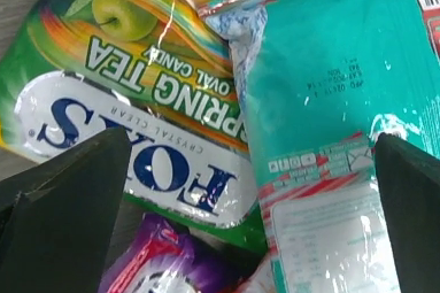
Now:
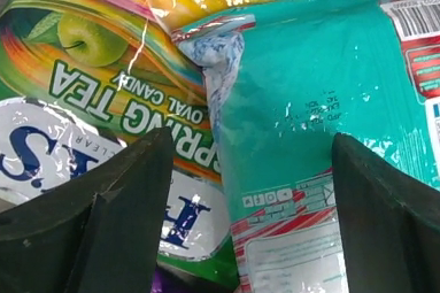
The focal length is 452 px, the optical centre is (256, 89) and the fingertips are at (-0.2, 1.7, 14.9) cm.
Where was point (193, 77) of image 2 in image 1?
[220, 51]
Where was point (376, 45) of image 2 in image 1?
[397, 15]
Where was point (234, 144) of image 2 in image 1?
[259, 112]
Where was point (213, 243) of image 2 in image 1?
[241, 209]
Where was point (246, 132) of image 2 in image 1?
[270, 101]
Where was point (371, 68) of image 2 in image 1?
[393, 37]
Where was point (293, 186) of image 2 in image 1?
[316, 151]
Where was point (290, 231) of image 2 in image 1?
[314, 194]
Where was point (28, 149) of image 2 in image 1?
[68, 120]
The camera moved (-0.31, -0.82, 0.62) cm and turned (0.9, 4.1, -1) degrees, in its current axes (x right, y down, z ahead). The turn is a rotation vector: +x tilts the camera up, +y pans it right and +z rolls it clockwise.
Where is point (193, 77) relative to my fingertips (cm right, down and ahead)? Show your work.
Match in image 1: (220, 51)
Lens distortion: small
With the camera's turn undone = (220, 51) rotated by (-0.9, -4.1, 1) degrees = (188, 57)
Parallax in y = 57 − 77 = -20 px
Pixels from centre = 57 − 89 = -32 px
Depth = (focal length × move down − pixels from centre × move ahead) / parallax = (452 × (-0.82) − (-32) × 0.62) / (-20) = (-370.64 − (-19.84)) / (-20) = -350.8 / (-20) = 17.5 cm
Right of the camera = (x − centre x) × depth / focal length = (193 − 256) × 17.5 / 452 = -2.4 cm
Down from the camera = (y − centre y) × depth / focal length = (77 − 89) × 17.5 / 452 = -0.5 cm
From the fingertips = (right, down, depth) − fingertips = (-2.4, -0.5, 17.5) − (-0.2, 1.7, 14.9) = (-2.2, -2.2, 2.6) cm
Is that point where the fingertips would close? no
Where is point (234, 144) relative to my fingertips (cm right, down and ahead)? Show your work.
Match in image 1: (259, 112)
Lens distortion: small
With the camera's turn undone = (259, 112) rotated by (-0.9, -4.1, 1) degrees = (226, 119)
Parallax in y = 119 − 144 = -25 px
Pixels from centre = 119 − 89 = 30 px
Depth = (focal length × move down − pixels from centre × move ahead) / parallax = (452 × (-0.82) − 30 × 0.62) / (-25) = (-370.64 − 18.6) / (-25) = -389.24 / (-25) = 15.6 cm
Right of the camera = (x − centre x) × depth / focal length = (234 − 256) × 15.6 / 452 = -0.8 cm
Down from the camera = (y − centre y) × depth / focal length = (144 − 89) × 15.6 / 452 = 1.9 cm
From the fingertips = (right, down, depth) − fingertips = (-0.8, 1.9, 15.6) − (-0.2, 1.7, 14.9) = (-0.6, 0.2, 0.7) cm
Is that point where the fingertips would close? yes
